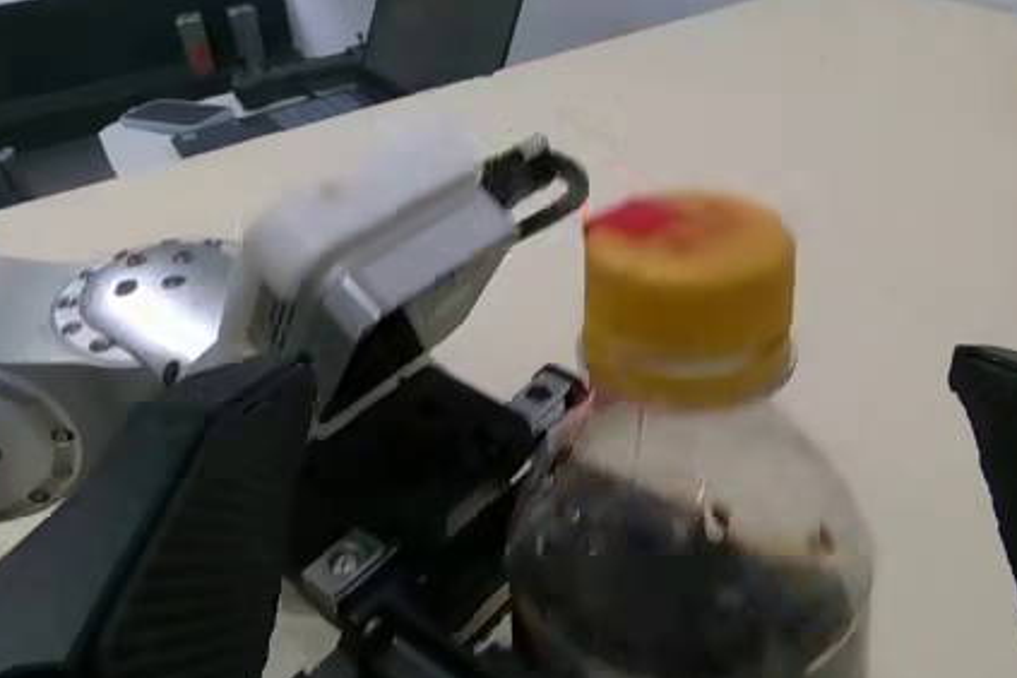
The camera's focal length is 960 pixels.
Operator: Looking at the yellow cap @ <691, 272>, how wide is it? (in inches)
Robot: 1.1in
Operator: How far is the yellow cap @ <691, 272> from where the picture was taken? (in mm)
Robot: 121mm
